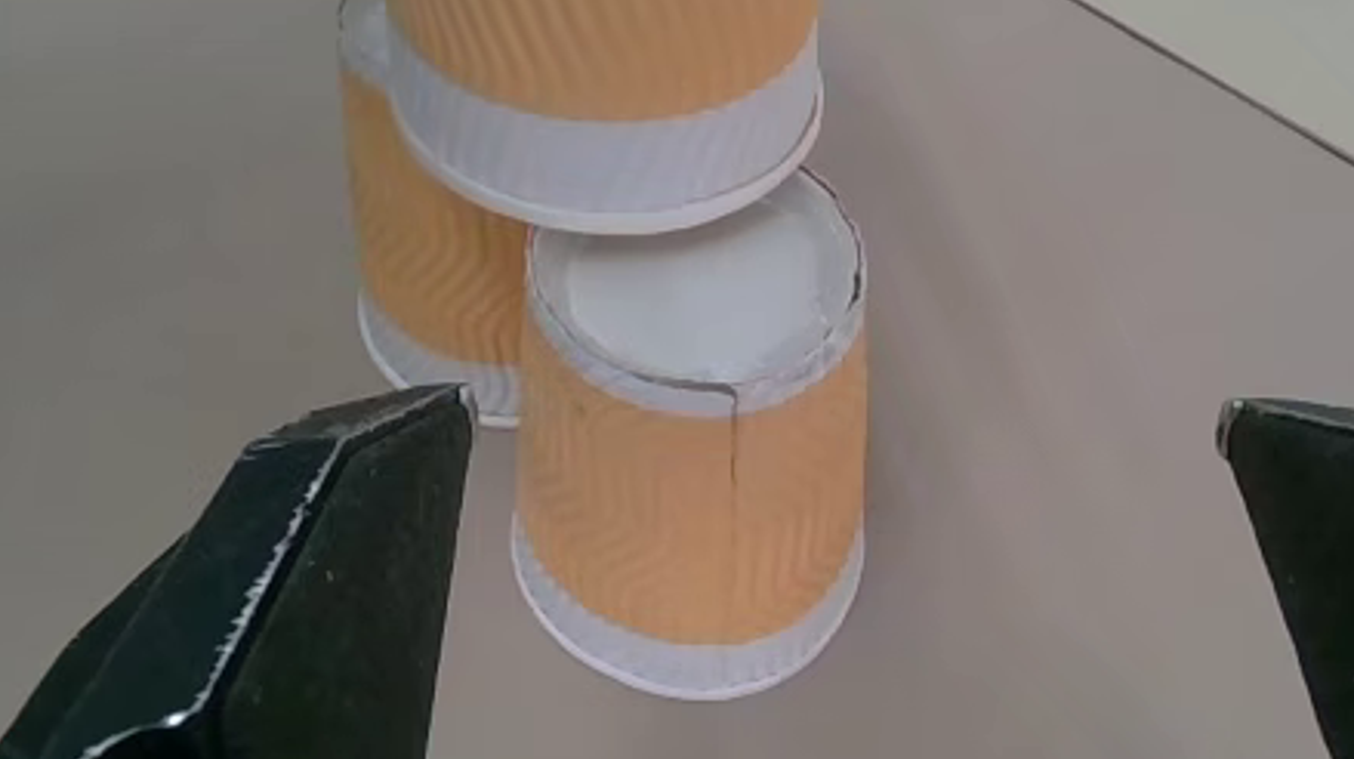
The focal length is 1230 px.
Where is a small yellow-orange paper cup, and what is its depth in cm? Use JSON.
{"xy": [695, 362], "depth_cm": 18.0}
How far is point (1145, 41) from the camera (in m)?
0.36
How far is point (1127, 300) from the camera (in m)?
0.29
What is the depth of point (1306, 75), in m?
0.35
